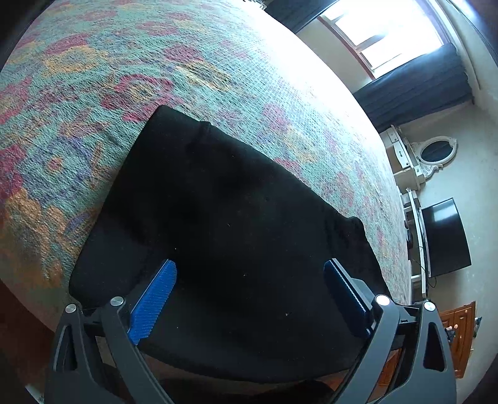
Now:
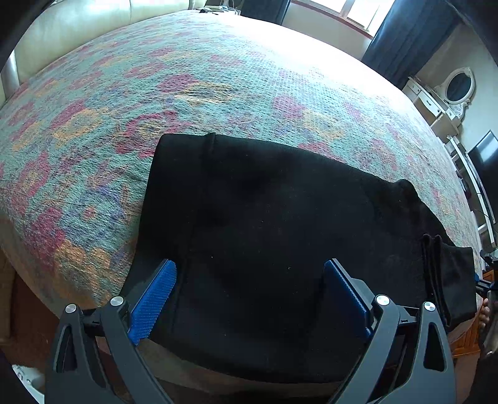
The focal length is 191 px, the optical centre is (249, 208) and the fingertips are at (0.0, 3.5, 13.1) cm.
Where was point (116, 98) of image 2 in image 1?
[120, 45]
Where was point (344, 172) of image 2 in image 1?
[312, 197]
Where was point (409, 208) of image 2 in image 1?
[357, 244]
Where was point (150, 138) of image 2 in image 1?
[139, 101]
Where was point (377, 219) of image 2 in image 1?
[330, 246]
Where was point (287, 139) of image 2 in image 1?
[266, 149]
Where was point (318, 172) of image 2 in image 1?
[291, 190]
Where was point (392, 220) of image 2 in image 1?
[343, 250]
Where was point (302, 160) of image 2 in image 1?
[280, 175]
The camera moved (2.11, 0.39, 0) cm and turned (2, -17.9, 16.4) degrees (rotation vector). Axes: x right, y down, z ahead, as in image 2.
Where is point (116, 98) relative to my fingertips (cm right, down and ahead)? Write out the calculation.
In image 1: (120, 45)
Lens distortion: too large to triangulate
Estimated depth ≈ 17.4 cm
Right of the camera ≈ -17.5 cm
Down from the camera ≈ -14.6 cm
Offset = (right, down, depth) − fingertips = (-17.5, -14.6, 17.4) − (0.0, 3.5, 13.1) = (-17.5, -18.1, 4.3) cm
Between the fingers? no
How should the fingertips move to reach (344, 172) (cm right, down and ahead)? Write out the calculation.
In image 1: (312, 197)
Lens distortion: too large to triangulate
Estimated depth ≈ 14.4 cm
Right of the camera ≈ 8.0 cm
Down from the camera ≈ -3.0 cm
Offset = (right, down, depth) − fingertips = (8.0, -3.0, 14.4) − (0.0, 3.5, 13.1) = (8.0, -6.5, 1.3) cm
Between the fingers? no
